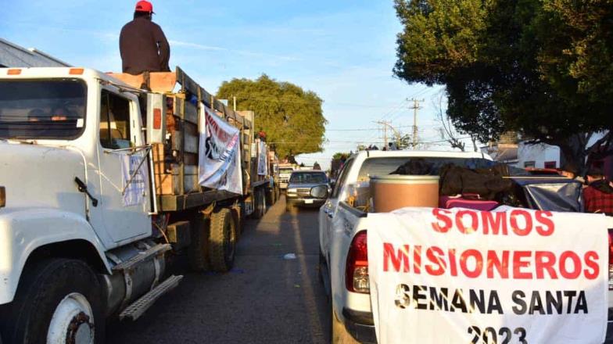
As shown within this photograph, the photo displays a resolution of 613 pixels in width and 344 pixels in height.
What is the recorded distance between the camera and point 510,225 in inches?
111

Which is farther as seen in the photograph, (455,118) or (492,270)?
(455,118)

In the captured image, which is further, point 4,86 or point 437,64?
point 437,64

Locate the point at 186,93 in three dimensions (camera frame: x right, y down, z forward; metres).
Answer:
(-1.44, -0.94, 5.79)

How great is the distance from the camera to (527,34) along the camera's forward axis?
10.6 meters

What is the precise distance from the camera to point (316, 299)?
608 centimetres

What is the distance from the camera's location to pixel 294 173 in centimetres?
2056

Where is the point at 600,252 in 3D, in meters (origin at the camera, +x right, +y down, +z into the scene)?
(1.71, 0.47, 2.82)

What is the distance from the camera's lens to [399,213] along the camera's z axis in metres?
2.99

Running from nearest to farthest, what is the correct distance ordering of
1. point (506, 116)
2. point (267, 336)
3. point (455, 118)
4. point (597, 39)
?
point (267, 336)
point (597, 39)
point (506, 116)
point (455, 118)

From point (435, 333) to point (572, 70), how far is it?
678 centimetres

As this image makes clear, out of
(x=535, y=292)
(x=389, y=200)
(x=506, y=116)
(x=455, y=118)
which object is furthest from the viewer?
(x=455, y=118)

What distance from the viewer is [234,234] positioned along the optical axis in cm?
801

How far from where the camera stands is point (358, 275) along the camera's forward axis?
3.05 metres

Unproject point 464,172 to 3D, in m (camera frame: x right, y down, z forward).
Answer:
(1.33, 0.00, 4.07)

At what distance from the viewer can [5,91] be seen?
4008mm

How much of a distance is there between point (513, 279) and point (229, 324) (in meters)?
3.20

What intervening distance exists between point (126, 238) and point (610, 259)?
3.75m

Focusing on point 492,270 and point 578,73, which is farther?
point 578,73

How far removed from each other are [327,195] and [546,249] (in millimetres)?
3579

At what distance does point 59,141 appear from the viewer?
387 centimetres

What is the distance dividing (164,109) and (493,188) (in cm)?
301

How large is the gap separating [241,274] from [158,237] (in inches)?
93.3
